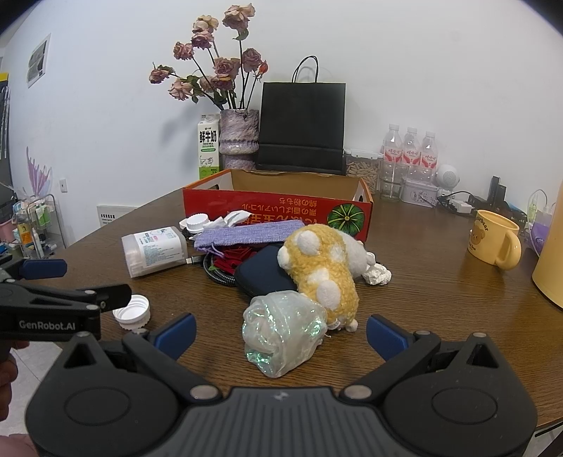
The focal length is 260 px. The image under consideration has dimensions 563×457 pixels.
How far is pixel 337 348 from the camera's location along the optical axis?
0.721 feet

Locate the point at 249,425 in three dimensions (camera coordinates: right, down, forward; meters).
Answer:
(-0.007, 0.035, 0.045)

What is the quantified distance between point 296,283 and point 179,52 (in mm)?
776

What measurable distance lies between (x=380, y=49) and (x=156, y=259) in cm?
87.1

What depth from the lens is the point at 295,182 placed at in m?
0.62

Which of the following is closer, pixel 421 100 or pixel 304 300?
pixel 304 300

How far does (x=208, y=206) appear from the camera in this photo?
1.445 ft

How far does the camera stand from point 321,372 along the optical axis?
0.643 ft

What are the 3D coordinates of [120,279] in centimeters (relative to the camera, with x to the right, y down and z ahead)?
(-21.7, 3.4, 30.3)

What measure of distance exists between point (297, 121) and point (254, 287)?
61.4cm

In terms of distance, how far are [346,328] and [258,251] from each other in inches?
5.03

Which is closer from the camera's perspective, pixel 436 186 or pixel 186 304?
pixel 186 304

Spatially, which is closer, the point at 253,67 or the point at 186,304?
the point at 186,304

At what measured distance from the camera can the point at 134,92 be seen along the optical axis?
2.799 ft

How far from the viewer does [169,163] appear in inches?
38.12

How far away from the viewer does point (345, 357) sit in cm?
21.0

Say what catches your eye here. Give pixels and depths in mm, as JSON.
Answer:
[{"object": "crumpled white paper", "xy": [378, 274], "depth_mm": 301}, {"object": "crumpled iridescent plastic wrap", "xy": [283, 332], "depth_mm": 172}, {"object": "yellow plush paw", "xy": [322, 267], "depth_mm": 229}]

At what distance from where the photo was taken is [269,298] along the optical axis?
192 mm
